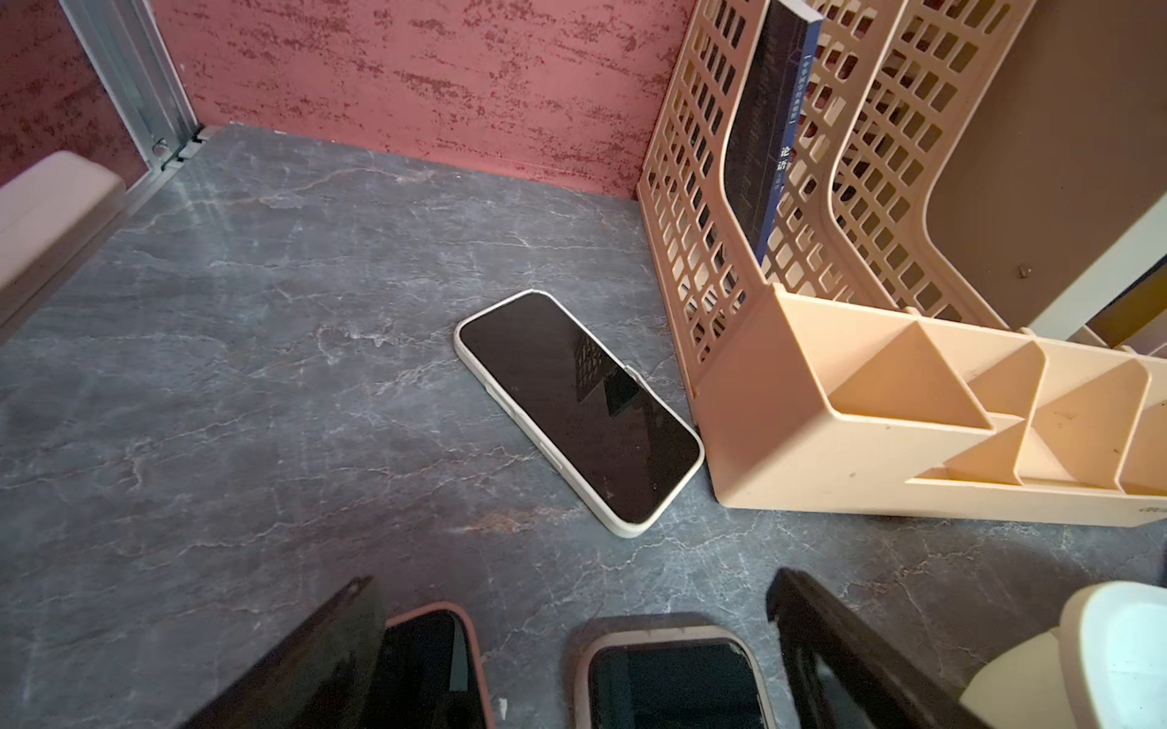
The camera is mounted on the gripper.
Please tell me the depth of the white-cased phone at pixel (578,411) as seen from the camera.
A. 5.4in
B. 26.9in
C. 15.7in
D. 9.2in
D.
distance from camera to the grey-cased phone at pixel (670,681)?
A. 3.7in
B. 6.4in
B.
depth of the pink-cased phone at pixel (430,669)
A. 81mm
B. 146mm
B.
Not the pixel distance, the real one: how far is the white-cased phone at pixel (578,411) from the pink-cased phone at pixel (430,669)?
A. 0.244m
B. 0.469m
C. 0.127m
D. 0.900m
C.
